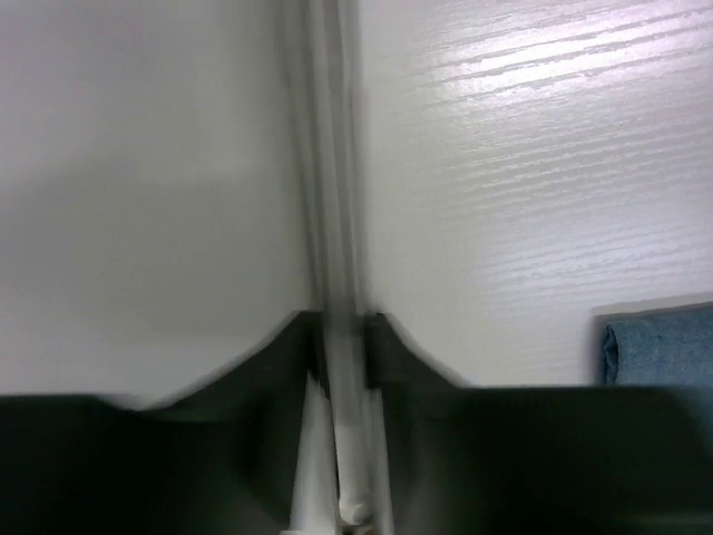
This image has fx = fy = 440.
In the comparison between pixel (694, 366) and pixel (515, 62), the closer to the camera is pixel (515, 62).
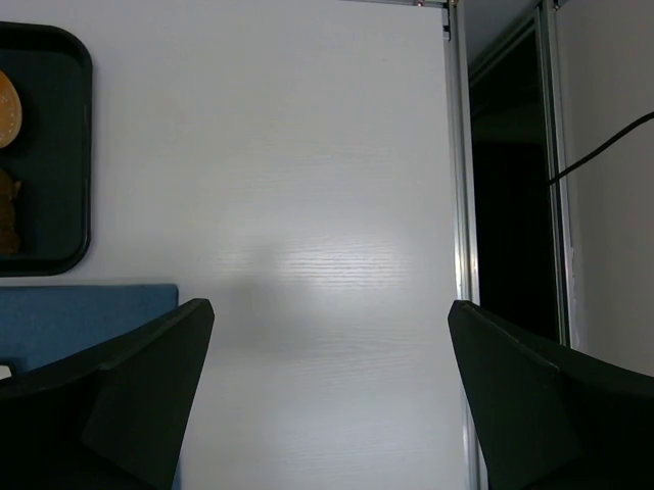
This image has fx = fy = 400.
In the comparison between pixel (521, 460) and pixel (235, 214), the closer to the camera is pixel (521, 460).
